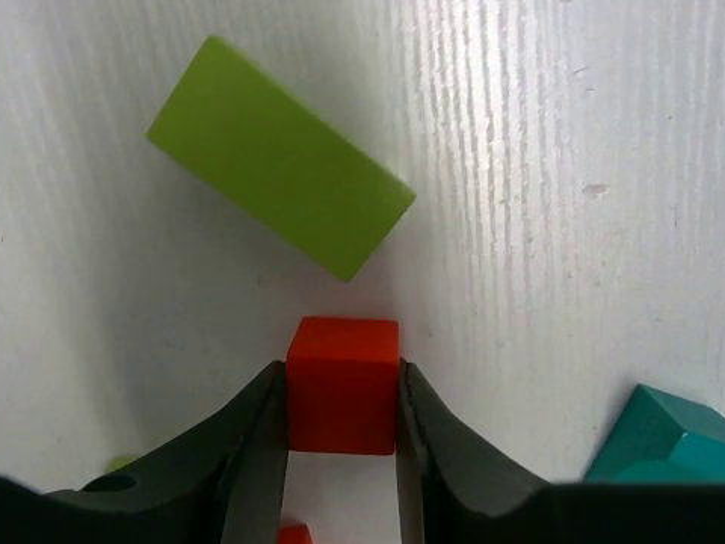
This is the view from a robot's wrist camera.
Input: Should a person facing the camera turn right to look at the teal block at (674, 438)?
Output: No
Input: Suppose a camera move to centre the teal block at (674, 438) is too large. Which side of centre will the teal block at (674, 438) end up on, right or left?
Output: Left
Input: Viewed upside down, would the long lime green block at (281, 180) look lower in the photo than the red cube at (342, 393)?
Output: Yes
